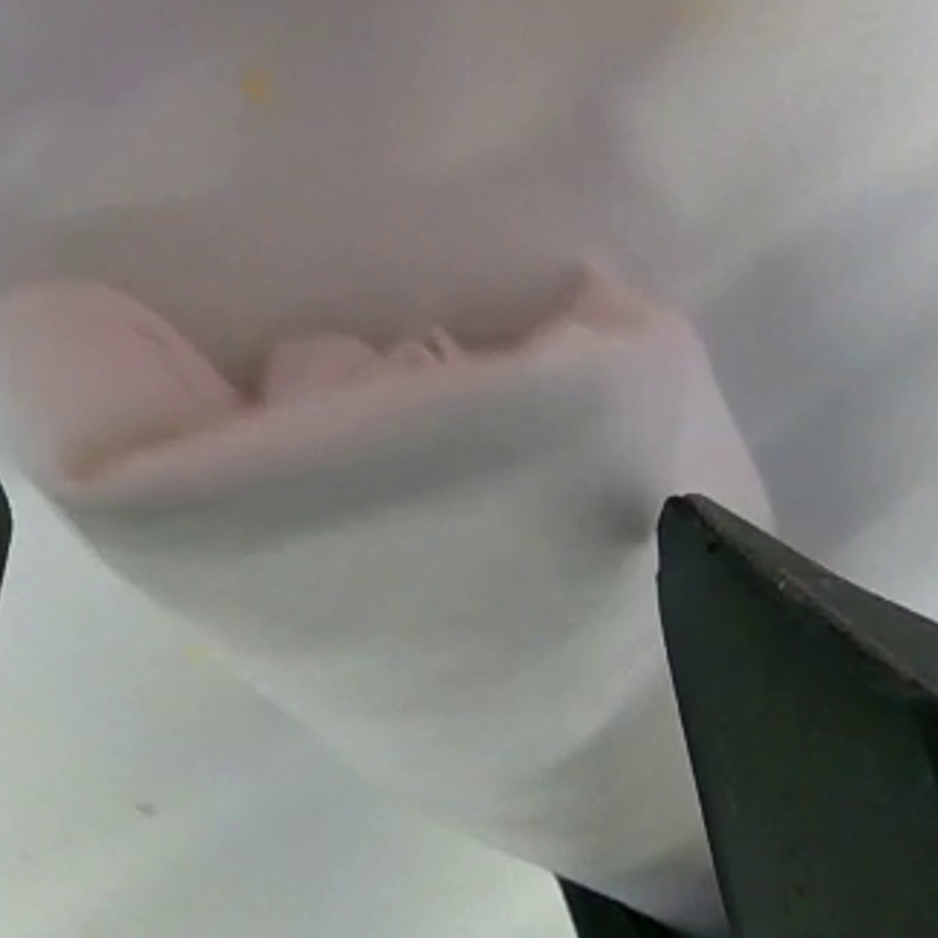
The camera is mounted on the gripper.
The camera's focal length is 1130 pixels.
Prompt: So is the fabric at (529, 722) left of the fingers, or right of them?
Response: right

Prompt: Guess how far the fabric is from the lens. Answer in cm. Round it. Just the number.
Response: 16

